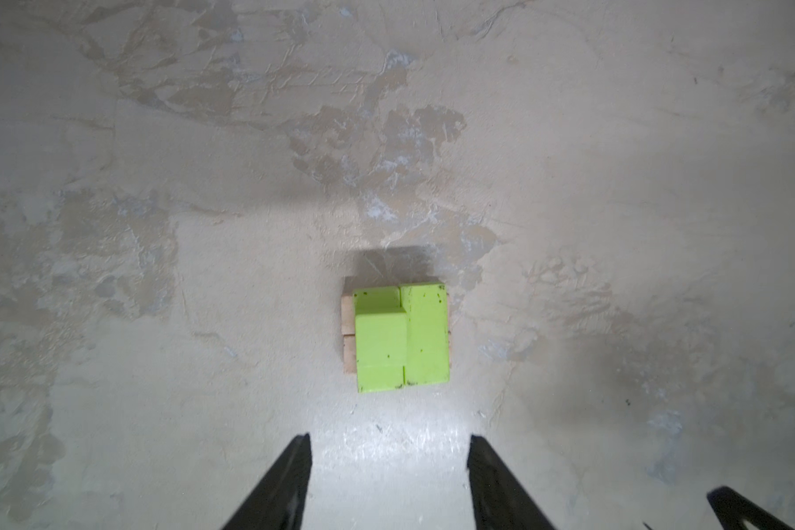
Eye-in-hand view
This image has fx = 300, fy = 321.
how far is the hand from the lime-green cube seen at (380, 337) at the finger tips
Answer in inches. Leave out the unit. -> 3.1
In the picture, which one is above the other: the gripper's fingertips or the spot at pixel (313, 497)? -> the gripper's fingertips
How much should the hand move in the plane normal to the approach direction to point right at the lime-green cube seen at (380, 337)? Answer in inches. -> left: 0.1, down: 1.1
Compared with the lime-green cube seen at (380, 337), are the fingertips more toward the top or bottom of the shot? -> bottom
